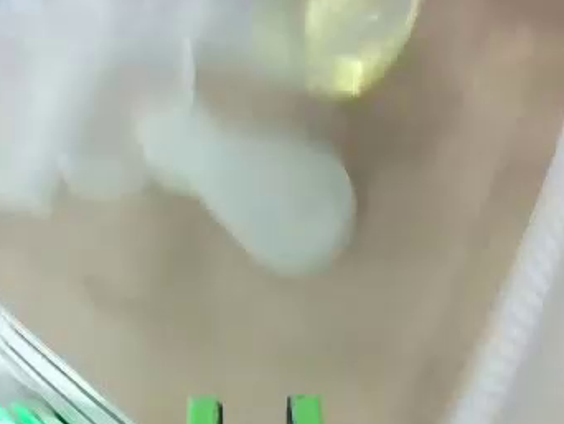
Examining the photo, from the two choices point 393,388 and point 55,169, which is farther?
point 55,169

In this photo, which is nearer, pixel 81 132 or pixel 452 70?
pixel 452 70

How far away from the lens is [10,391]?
827 millimetres

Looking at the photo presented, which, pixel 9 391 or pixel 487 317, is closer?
pixel 487 317

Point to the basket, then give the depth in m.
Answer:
(507, 376), 0.371 m

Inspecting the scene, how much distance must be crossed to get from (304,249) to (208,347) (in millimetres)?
128

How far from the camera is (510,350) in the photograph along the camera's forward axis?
1.164 ft

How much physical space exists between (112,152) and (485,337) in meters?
0.438

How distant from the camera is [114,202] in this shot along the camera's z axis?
624 mm

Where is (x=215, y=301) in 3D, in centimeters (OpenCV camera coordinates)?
(-5.9, 7.9, 52.6)

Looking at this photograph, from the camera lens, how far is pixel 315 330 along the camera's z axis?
468mm

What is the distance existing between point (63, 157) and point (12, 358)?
399mm

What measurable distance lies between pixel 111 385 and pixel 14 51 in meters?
0.497

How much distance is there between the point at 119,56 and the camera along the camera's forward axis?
2.228ft

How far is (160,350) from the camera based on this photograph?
0.544 m

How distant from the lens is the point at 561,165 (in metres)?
0.339

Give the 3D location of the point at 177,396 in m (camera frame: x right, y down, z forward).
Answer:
(-0.094, 0.167, 0.520)

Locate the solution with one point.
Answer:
(361,18)

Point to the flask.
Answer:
(259, 183)

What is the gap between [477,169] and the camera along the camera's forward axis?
43.5 centimetres
